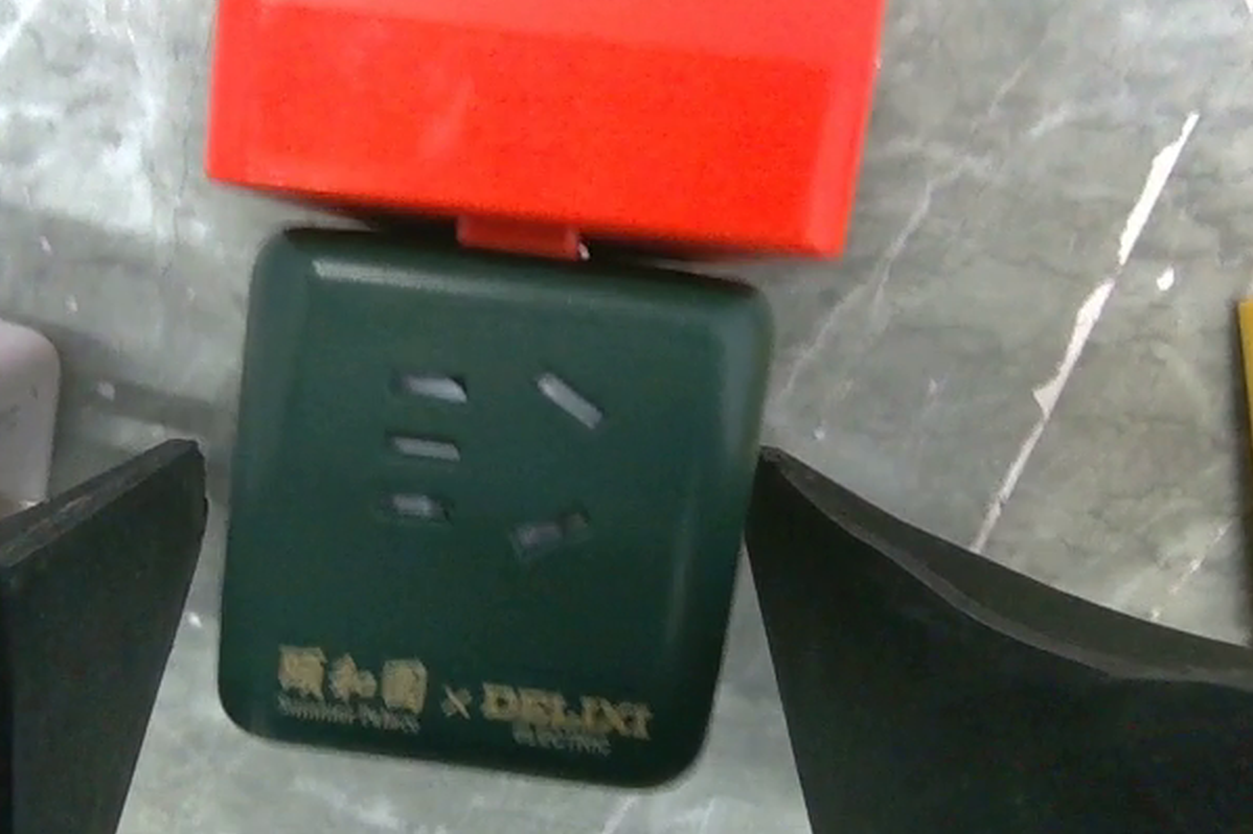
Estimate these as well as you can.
Query: Cropping away the lower part of the picture bit by bit, which of the dark green cube socket at <496, 444> or the red cube socket at <551, 32> is the last to remain?
Result: the red cube socket
Query: Viewing this photo on a small screen that starts at the top and scrolls down, which of the dark green cube socket at <496, 444> or the red cube socket at <551, 32> comes into view last?
Result: the dark green cube socket
